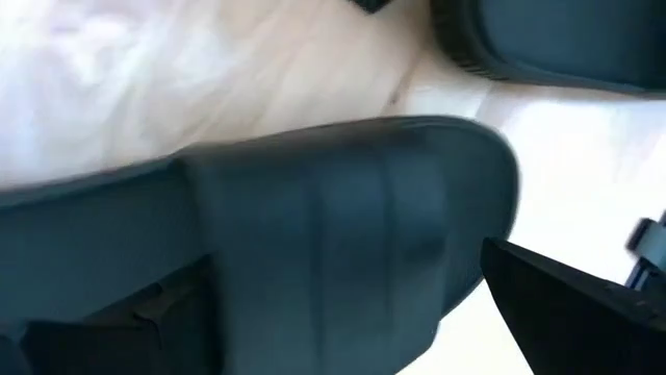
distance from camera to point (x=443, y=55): 0.166 meters
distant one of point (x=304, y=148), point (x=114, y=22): point (x=114, y=22)
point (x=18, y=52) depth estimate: 0.110 meters
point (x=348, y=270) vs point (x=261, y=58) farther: point (x=261, y=58)
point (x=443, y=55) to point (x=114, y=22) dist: 0.140 meters
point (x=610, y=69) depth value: 0.192 meters
